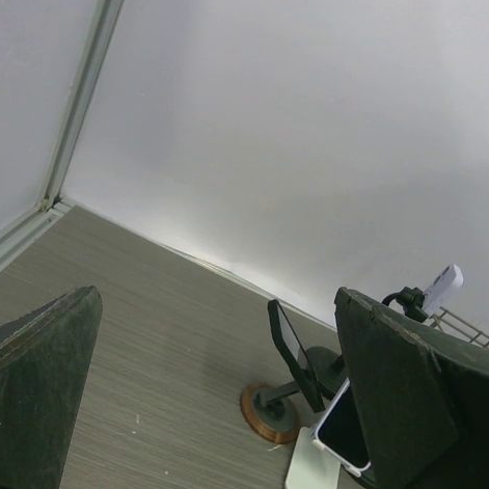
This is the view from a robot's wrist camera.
For a person standing where the camera is and facing the same way, which hand, right or left, is nearer to the white-cased phone at x=345, y=427?

right

If a tool sits on the left side of the black phone at x=293, y=354 in the camera's view and pushes it sideways, will the black phone at x=293, y=354 move away from the gripper?

yes

Turning the camera which way, right or left, would fail to move the white-cased phone at x=345, y=427 toward the centre of the frame?

left

